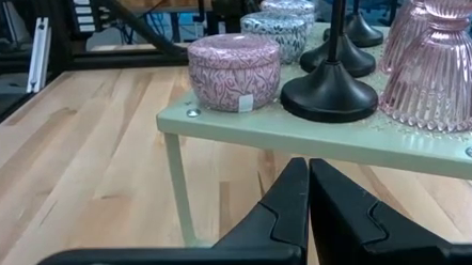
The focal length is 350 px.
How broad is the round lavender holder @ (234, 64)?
6 centimetres
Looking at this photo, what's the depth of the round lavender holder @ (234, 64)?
21 centimetres
